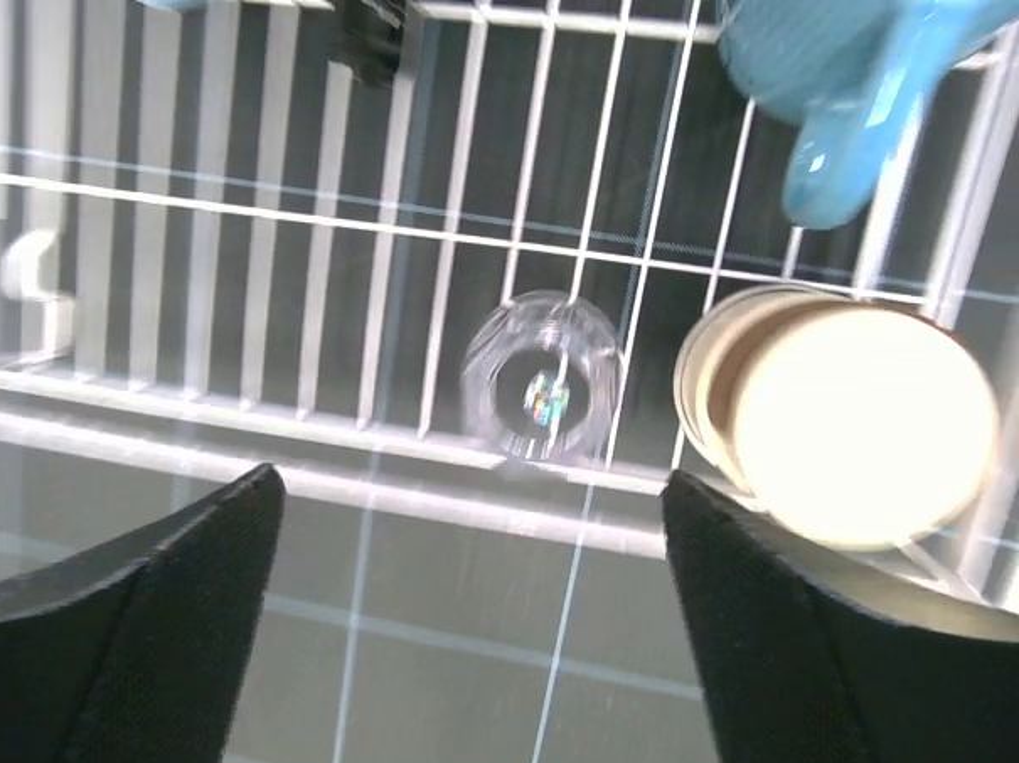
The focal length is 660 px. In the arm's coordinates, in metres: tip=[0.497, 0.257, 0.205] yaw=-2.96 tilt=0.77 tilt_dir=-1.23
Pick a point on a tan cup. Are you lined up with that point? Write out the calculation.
Tan cup: at (841, 411)
Where the gripper would land, going straight down: (530, 400)
Gap right in the picture ~ 0.095 m
Gap up in the picture ~ 0.013 m
Picture right, in the arm's axes = (cos(yaw), sin(yaw)) = (cos(-2.96), sin(-2.96)) = (-0.984, -0.181)
Picture up, in the arm's axes = (-sin(yaw), cos(yaw)) = (0.181, -0.984)
Move = gap right * picture right + gap up * picture up = 0.095 * (-0.984, -0.181) + 0.013 * (0.181, -0.984) = (-0.091, -0.030) m
Goal = tip + move = (0.497, 0.257) + (-0.091, -0.030) = (0.406, 0.227) m
Distance to move = sqrt((-0.091)**2 + (-0.030)**2) = 0.096 m
Lined up (within 0.02 m)? 0.096 >= 0.02, so no
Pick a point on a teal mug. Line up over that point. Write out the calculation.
Teal mug: at (844, 71)
Where the gripper would land, going straight down: (530, 400)
Gap right in the picture ~ 0.096 m
Gap up in the picture ~ 0.108 m
Picture right, in the arm's axes = (cos(yaw), sin(yaw)) = (cos(-2.96), sin(-2.96)) = (-0.984, -0.181)
Picture up, in the arm's axes = (-sin(yaw), cos(yaw)) = (0.181, -0.984)
Move = gap right * picture right + gap up * picture up = 0.096 * (-0.984, -0.181) + 0.108 * (0.181, -0.984) = (-0.075, -0.124) m
Goal = tip + move = (0.497, 0.257) + (-0.075, -0.124) = (0.422, 0.133) m
Distance to move = sqrt((-0.075)**2 + (-0.124)**2) = 0.145 m
Lined up before the move (within 0.02 m)? 0.145 >= 0.02, so no
